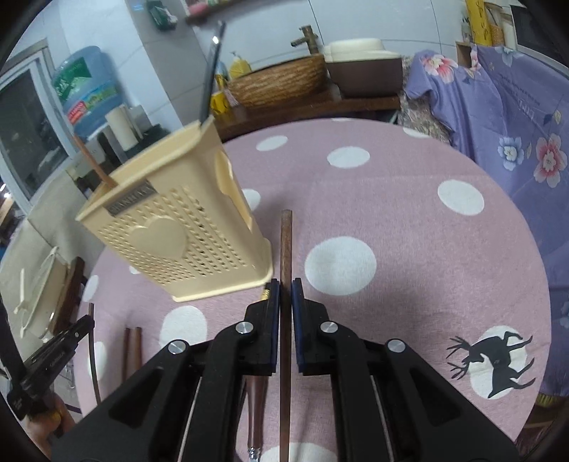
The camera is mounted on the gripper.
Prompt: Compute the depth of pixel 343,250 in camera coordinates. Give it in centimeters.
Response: About 22.0 cm.

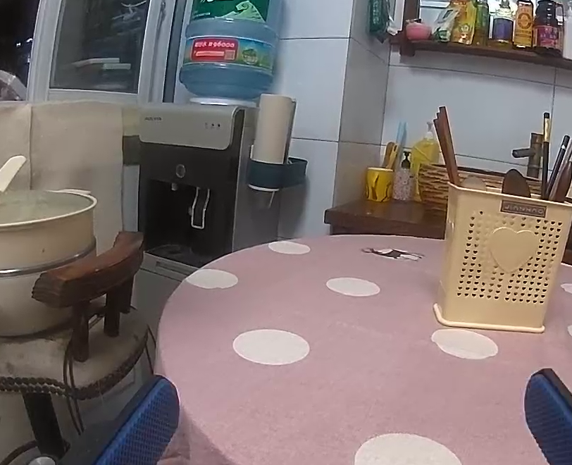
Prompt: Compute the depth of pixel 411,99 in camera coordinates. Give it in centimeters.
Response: About 144.2 cm.

